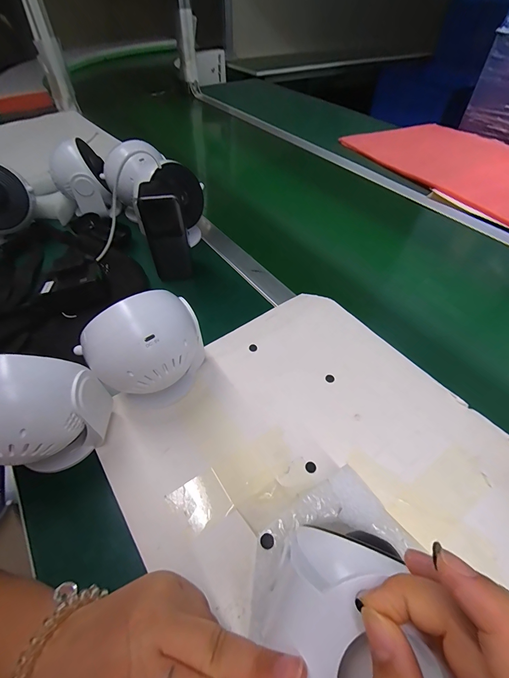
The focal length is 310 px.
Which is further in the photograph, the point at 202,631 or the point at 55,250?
the point at 55,250

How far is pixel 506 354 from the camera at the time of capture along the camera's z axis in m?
1.157

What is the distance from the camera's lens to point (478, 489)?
11.54 inches

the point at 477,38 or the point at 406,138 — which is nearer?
the point at 406,138

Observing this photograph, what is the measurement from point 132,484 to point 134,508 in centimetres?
2.1

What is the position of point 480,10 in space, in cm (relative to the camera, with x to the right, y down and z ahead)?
(108.2, -157.7, 149.9)

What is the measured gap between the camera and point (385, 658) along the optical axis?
0.121m

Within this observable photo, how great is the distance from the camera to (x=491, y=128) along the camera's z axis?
2.918ft

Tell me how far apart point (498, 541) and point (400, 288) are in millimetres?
1138

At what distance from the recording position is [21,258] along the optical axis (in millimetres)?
523

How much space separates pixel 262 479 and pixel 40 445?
7.49 inches

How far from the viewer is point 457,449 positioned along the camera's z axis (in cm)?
31.7

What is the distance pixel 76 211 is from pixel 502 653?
724 mm

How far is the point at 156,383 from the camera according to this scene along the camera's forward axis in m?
0.298

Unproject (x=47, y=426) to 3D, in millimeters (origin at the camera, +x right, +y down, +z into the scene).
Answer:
(-162, 69, 246)

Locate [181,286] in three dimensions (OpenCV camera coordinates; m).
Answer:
(-0.117, -0.085, 0.500)

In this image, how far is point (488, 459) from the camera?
0.310 m

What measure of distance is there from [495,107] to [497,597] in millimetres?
1203

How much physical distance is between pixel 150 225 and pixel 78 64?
172.5 cm

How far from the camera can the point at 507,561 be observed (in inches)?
10.11

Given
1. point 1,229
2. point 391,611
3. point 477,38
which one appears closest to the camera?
point 391,611

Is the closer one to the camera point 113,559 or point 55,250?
point 113,559

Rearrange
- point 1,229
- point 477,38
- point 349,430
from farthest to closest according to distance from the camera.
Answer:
point 477,38 > point 1,229 > point 349,430
